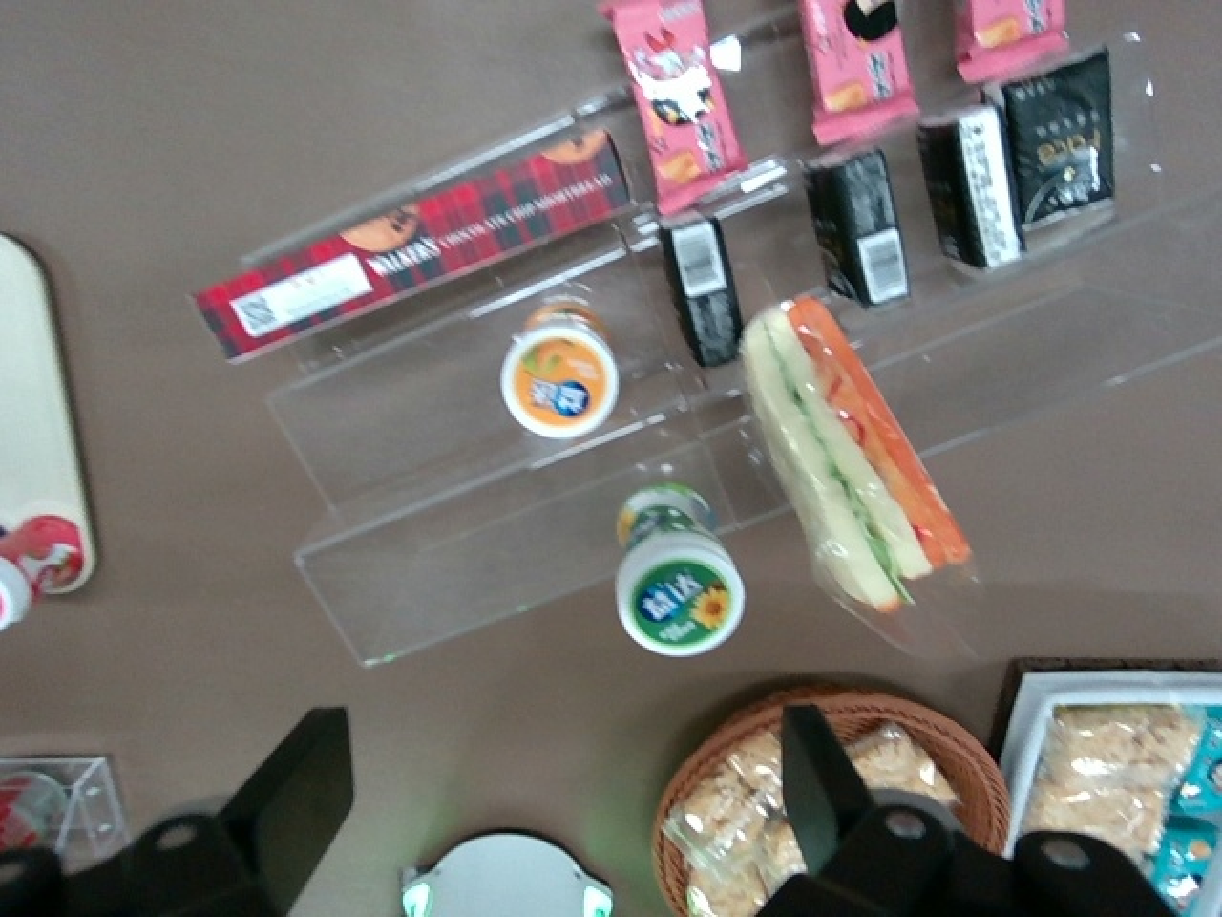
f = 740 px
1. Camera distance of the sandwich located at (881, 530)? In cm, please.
30.3
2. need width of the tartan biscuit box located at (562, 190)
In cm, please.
4.1
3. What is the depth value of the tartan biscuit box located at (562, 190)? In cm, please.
37.3
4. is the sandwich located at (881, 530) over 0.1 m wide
no
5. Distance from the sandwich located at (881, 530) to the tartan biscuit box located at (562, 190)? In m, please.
0.227
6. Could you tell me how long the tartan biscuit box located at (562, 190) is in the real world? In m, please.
0.234
